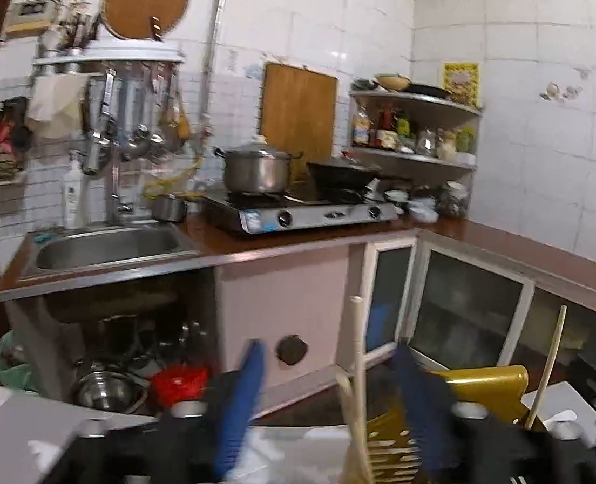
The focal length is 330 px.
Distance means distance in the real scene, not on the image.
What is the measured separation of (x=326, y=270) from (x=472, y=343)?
28.30 inches

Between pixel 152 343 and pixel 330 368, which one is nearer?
pixel 152 343

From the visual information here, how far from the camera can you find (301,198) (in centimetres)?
127.5

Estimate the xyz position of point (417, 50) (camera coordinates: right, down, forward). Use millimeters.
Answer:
(759, -1292, 1859)

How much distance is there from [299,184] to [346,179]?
28.8 centimetres

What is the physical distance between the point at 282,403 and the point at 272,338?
304 mm

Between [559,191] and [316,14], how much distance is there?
5.014 feet

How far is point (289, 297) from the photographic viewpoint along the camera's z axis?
1.12 meters

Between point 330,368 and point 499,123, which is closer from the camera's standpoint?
point 330,368

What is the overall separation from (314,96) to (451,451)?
1682mm

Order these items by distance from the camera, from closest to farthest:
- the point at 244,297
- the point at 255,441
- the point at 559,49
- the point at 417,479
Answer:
the point at 417,479 < the point at 255,441 < the point at 244,297 < the point at 559,49

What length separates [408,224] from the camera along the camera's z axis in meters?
1.44

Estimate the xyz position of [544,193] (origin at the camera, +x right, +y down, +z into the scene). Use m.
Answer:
(1.245, -0.274, 1.350)

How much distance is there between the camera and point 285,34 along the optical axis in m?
1.39

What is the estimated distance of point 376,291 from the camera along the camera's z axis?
1331 millimetres

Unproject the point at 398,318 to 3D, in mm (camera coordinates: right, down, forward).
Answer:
(472, 356, 1493)

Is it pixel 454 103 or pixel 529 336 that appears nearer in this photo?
pixel 529 336

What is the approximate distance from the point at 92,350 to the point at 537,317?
176.8 centimetres

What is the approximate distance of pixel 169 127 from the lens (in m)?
1.17

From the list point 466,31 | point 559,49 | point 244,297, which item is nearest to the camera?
point 244,297

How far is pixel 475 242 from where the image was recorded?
48.18 inches

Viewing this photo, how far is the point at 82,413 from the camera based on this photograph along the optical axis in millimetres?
289

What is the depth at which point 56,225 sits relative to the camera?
3.415 ft
